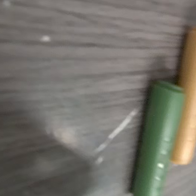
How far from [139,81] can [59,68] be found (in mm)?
33

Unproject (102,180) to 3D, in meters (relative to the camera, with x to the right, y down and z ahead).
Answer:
(0.003, 0.031, 0.100)

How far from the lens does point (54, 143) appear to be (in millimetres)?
77

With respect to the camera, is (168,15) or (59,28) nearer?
(59,28)

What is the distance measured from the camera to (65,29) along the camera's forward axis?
65mm

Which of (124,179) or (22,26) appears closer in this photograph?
(22,26)

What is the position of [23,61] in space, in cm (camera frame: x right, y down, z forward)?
(-1.8, -0.8, 6.2)

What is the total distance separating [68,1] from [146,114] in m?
0.053

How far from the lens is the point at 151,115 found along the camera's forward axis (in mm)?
92

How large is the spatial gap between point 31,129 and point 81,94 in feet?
0.058

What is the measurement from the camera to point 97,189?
3.94 inches

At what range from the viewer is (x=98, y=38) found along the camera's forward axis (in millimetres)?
72

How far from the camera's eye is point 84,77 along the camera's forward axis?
74 millimetres

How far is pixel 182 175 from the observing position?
0.147m

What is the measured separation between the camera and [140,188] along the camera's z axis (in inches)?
4.14

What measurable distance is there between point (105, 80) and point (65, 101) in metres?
0.015

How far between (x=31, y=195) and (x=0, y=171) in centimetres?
1.6

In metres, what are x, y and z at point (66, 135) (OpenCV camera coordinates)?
(-0.010, 0.011, 0.079)

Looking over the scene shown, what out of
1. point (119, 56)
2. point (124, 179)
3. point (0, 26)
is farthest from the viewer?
point (124, 179)

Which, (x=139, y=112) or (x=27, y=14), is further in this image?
(x=139, y=112)

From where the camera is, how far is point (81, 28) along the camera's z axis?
6.7 cm

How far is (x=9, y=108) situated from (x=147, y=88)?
51 mm

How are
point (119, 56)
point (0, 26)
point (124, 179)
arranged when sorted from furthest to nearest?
1. point (124, 179)
2. point (119, 56)
3. point (0, 26)
